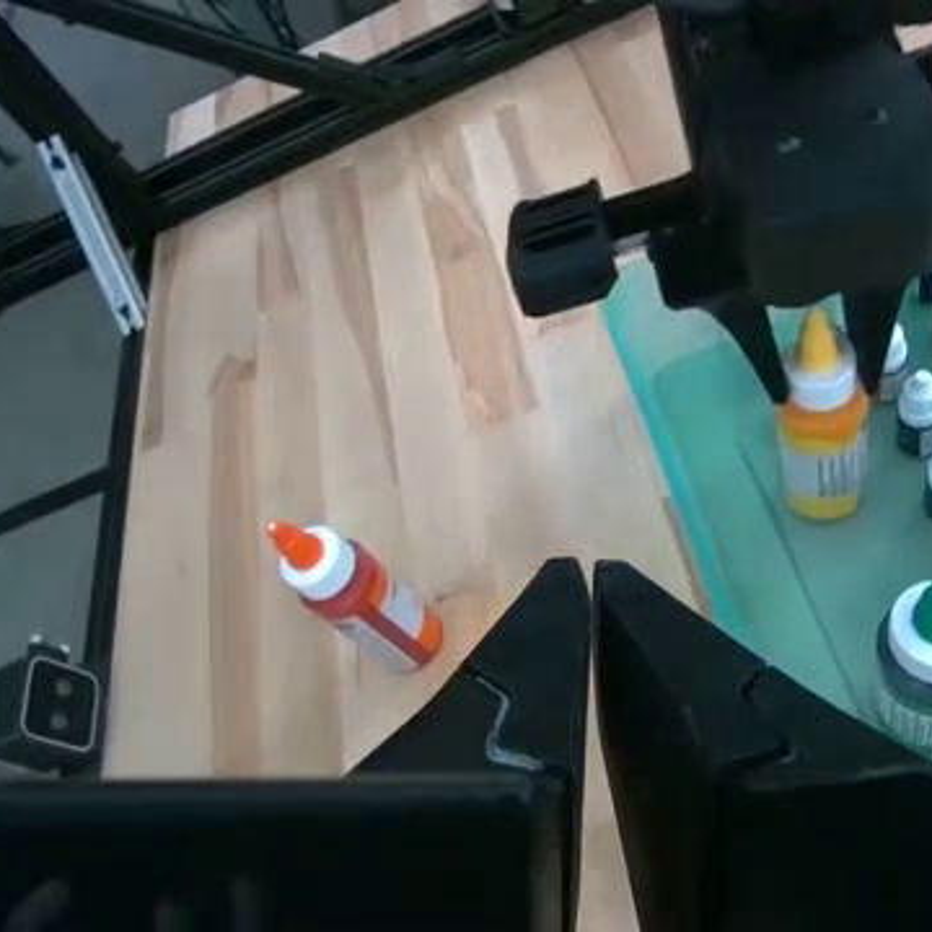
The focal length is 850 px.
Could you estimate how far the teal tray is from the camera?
Approximately 36.5cm.
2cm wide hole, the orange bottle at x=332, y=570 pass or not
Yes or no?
No
